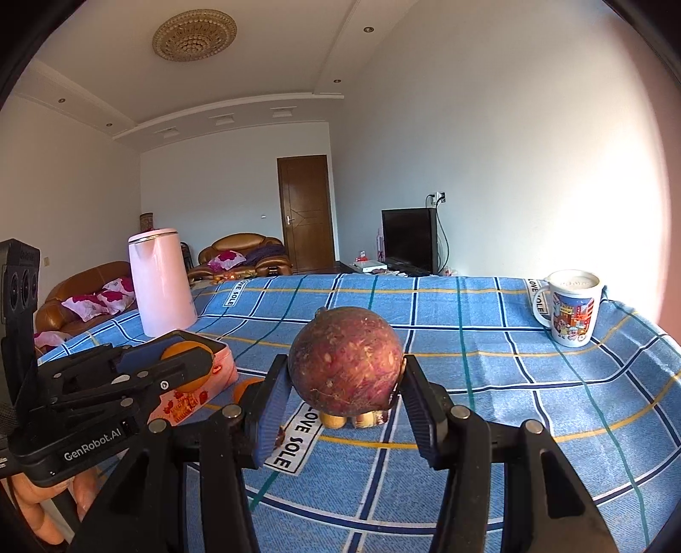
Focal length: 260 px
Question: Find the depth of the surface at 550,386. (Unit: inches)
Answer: 8.4 in.

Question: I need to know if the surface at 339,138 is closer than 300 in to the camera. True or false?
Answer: True.

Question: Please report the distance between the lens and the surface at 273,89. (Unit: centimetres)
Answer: 266.9 cm.

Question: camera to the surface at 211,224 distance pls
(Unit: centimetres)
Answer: 387.9 cm.

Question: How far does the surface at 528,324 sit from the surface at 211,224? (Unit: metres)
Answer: 4.496 m.

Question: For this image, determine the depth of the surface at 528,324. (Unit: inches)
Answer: 13.9 in.

